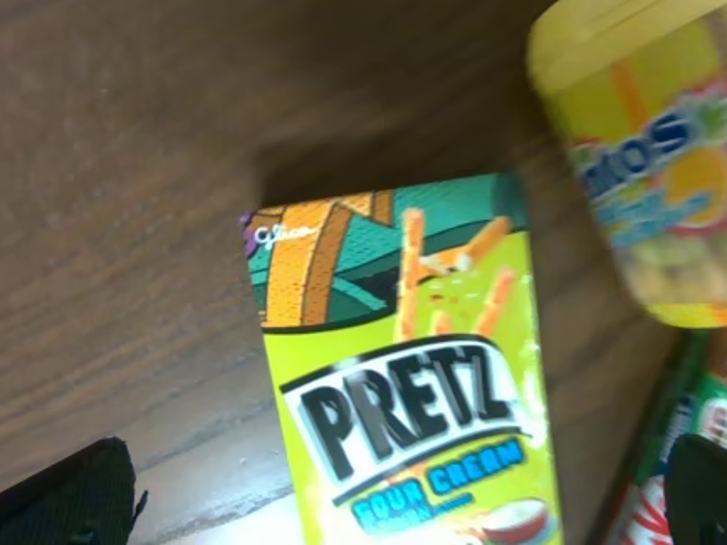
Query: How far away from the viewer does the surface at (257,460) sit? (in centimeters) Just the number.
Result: 18.6
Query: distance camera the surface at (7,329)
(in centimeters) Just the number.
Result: 18.1
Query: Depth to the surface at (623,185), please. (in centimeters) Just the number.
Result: 13.5
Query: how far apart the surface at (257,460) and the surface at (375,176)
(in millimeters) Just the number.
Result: 103
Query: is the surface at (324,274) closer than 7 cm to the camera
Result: nope
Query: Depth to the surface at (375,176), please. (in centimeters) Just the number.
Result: 17.5
